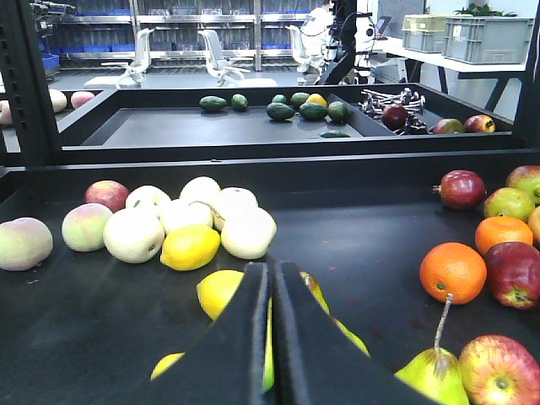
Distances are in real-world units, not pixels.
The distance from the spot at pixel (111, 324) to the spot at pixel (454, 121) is 38 in.
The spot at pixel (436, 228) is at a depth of 29 in.
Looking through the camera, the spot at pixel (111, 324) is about 21 in away.
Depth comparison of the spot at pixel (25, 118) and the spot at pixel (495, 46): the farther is the spot at pixel (495, 46).
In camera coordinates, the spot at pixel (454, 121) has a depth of 43 in.
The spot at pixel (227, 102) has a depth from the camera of 64 in.
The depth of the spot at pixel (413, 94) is 63 in.
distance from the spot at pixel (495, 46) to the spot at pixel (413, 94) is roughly 35 in
